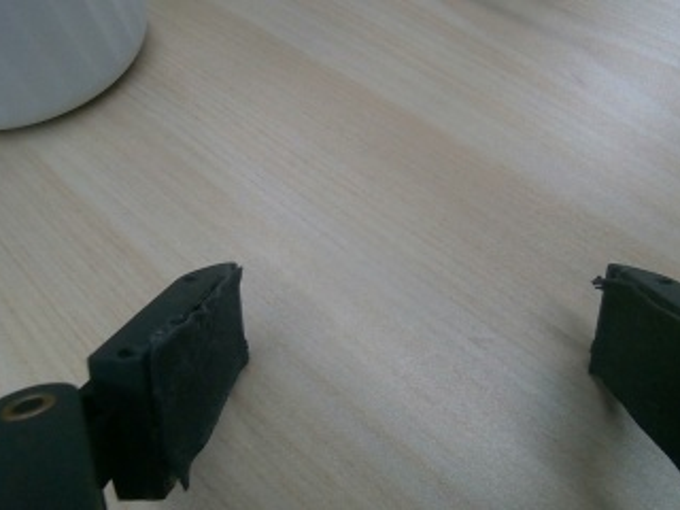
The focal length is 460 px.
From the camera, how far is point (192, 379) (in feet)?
0.231

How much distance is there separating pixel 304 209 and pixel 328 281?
23mm

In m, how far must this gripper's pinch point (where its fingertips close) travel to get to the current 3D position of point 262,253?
0.038

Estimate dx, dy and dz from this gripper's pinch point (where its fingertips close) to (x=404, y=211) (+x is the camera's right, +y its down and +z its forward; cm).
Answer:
(0.0, -1.8, 1.2)

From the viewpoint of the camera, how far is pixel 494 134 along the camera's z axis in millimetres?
135

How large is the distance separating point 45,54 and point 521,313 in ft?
0.460

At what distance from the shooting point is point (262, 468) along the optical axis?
9.5cm

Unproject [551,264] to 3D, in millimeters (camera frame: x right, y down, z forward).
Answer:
(53, 2, 112)

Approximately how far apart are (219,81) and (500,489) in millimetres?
140

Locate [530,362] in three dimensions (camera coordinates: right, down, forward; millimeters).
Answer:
(43, 24, 101)

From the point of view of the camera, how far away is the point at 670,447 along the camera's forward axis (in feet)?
0.214

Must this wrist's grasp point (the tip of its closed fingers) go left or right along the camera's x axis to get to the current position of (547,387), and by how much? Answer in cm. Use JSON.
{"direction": "right", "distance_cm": 2.8}

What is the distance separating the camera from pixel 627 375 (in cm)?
7.5

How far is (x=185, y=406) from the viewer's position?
69 millimetres

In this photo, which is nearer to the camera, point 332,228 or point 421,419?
point 421,419

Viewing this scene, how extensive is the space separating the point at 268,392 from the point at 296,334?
0.046 ft

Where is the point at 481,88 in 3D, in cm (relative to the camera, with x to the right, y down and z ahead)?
(4.5, -5.3, 14.5)

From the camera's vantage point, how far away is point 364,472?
0.093 metres

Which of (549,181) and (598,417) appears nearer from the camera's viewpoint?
(598,417)

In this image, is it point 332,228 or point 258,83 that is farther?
point 258,83

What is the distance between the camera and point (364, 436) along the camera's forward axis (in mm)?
96

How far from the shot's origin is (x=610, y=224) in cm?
11.7

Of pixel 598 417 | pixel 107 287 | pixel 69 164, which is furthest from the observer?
pixel 69 164

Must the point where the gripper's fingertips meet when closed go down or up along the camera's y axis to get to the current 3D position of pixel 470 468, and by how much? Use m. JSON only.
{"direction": "down", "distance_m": 0.037}

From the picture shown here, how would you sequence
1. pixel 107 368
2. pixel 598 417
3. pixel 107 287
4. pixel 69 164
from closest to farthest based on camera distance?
pixel 107 368
pixel 598 417
pixel 107 287
pixel 69 164

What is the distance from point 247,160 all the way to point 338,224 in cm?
3.5

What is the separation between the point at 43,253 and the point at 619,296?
0.133 metres
